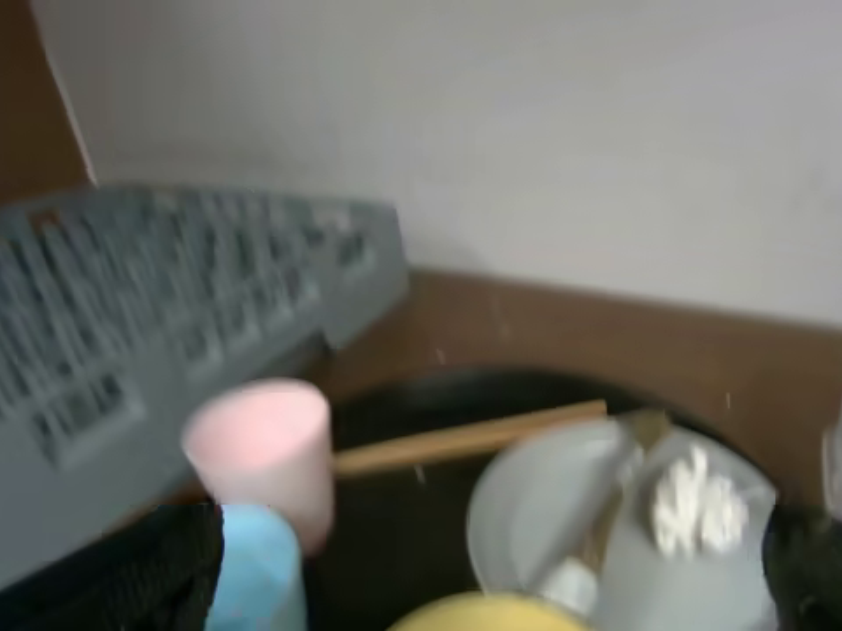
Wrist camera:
**Moving forward 21 inches along where it's aimed, does the hand stay short of the plate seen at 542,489?
A: Yes B: No**
B: No

**Please say whether the plate lies to the right of the robot's hand.
A: Yes B: No**
A: Yes

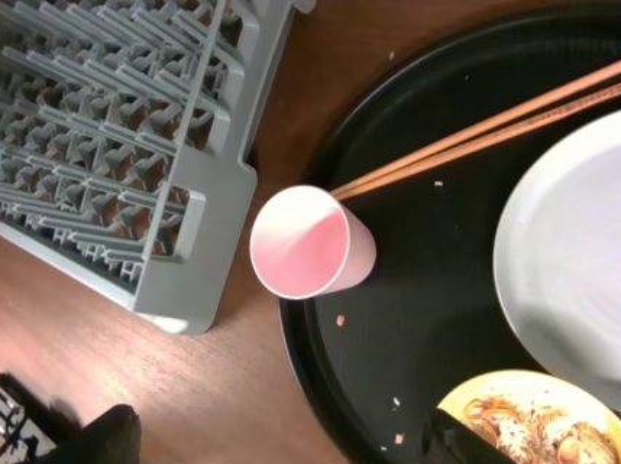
**Moving forward 4.9 inches along where it's aimed, does the hand stay short of the plate seen at 618,237?
A: No B: Yes**
B: Yes

**Please say whether the plate seen at 618,237 lies to the right of the robot's hand.
A: No B: Yes**
B: Yes

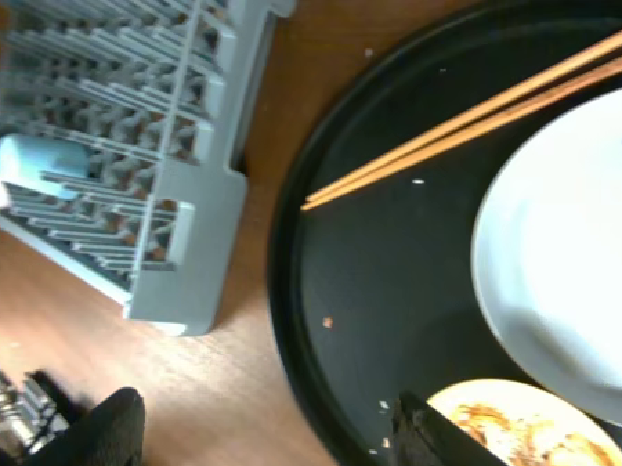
**Moving forward 20 inches along where it's aimed, does the hand stay short of the plate seen at 590,237?
A: Yes B: No**
B: No

**Please say whether the plate seen at 590,237 lies to the right of the robot's hand.
A: Yes B: No**
A: Yes

